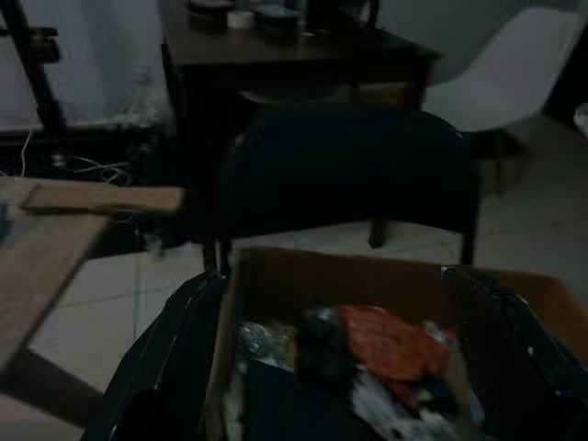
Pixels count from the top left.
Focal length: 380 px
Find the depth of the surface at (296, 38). approx. 107.0 centimetres
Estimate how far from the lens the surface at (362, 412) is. approx. 48.5 centimetres
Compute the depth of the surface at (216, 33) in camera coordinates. approx. 106.5 centimetres
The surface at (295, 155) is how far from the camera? approx. 59.9 centimetres
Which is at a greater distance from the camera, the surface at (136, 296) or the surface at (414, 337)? the surface at (136, 296)
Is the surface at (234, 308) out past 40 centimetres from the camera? yes
